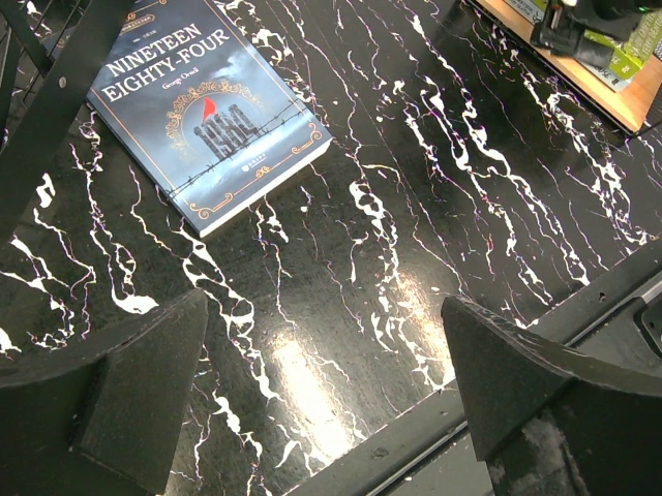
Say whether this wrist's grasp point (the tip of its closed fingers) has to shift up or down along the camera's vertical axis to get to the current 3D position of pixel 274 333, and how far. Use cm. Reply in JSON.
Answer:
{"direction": "down", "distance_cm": 4.7}

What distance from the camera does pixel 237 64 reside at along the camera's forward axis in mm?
364

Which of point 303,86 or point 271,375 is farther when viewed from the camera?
point 303,86

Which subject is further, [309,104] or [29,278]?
[309,104]

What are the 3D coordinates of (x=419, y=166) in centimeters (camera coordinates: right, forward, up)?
(9.0, 41.6, 8.8)

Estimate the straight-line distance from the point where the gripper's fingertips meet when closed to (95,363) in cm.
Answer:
8.3

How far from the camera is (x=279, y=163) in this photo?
348 millimetres

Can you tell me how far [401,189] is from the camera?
0.40 metres

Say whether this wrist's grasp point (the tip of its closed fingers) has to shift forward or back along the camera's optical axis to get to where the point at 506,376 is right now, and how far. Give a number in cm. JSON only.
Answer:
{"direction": "back", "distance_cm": 5.1}

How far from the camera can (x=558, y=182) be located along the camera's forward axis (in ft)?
1.53

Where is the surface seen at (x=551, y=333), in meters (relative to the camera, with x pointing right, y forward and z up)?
(0.224, 0.408, -0.083)

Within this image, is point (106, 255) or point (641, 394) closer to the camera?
point (641, 394)

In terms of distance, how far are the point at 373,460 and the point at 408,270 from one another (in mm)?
164

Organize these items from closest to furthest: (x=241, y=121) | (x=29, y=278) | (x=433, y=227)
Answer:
1. (x=29, y=278)
2. (x=241, y=121)
3. (x=433, y=227)

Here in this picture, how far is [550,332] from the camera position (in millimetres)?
407

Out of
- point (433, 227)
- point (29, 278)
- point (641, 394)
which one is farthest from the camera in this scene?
point (433, 227)

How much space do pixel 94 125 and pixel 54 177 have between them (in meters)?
0.06

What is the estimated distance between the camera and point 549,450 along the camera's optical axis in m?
0.08

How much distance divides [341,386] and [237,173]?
19.7cm

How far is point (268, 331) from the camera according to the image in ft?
1.07

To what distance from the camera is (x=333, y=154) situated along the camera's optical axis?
39.2 cm

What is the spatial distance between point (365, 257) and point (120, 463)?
294 millimetres

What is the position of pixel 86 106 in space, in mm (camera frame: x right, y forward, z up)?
(-210, 340, 124)

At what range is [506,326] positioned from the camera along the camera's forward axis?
0.11m

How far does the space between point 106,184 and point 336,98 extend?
0.763ft

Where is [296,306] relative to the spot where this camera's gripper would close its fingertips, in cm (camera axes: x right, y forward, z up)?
(-2.8, 18.8, -2.6)

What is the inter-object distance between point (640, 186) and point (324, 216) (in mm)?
422
